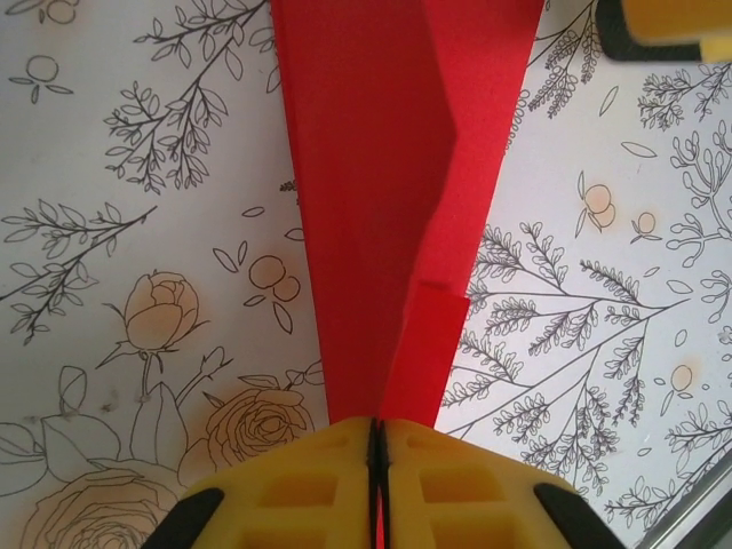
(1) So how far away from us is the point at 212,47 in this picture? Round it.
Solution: 0.10 m
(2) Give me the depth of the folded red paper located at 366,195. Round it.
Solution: 0.11 m
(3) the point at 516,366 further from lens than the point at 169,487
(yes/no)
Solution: Yes
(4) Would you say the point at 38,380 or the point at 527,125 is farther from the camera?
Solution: The point at 527,125
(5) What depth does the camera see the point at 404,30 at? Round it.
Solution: 0.11 m
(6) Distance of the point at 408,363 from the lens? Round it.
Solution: 0.12 m
